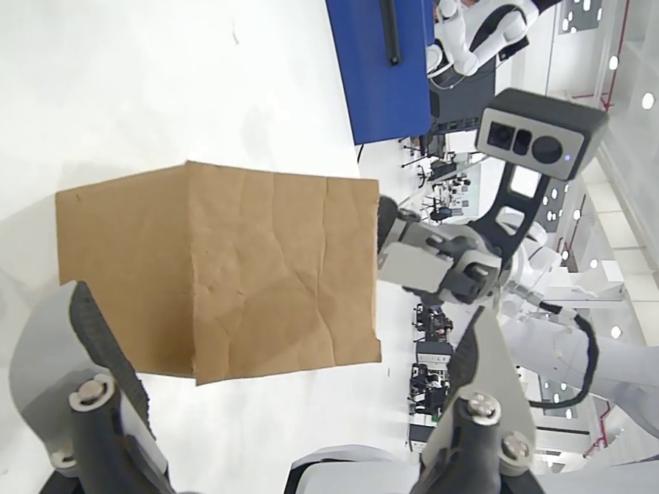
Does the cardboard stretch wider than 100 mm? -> no
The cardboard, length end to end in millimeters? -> 141 mm
